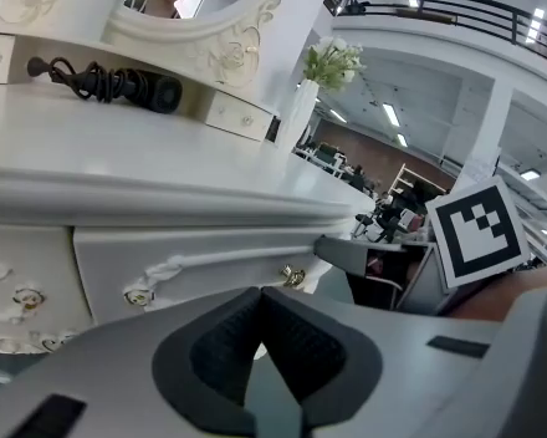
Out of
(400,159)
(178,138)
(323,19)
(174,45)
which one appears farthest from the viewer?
(400,159)

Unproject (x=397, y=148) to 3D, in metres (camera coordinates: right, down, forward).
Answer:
(3.238, -1.711, 4.161)

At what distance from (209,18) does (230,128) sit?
277 millimetres

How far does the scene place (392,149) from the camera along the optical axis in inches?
166.02

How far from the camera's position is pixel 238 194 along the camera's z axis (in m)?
0.13

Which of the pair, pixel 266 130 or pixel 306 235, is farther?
pixel 266 130

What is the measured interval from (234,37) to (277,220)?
0.48m

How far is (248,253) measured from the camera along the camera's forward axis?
16.3 centimetres

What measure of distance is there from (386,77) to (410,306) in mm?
3883

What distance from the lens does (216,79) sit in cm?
37.3

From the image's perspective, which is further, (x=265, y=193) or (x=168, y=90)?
(x=168, y=90)

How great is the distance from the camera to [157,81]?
0.23m

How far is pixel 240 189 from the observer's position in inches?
5.33

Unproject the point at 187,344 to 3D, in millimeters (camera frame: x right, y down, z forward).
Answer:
(-30, 46, 59)

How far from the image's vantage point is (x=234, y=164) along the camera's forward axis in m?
0.18

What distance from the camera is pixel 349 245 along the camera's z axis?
0.18m

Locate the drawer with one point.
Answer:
(197, 249)

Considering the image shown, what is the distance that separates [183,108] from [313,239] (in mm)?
357
